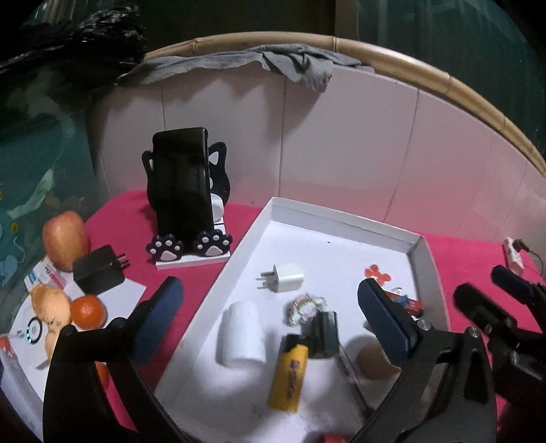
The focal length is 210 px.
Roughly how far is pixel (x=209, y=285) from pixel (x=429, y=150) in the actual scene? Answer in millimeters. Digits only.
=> 369
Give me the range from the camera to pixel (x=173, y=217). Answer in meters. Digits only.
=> 0.237
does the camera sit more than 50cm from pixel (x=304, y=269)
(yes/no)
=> No
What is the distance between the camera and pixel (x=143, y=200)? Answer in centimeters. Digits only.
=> 34.6
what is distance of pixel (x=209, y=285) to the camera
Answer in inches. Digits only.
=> 8.9
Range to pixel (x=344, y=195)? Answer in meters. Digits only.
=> 0.318
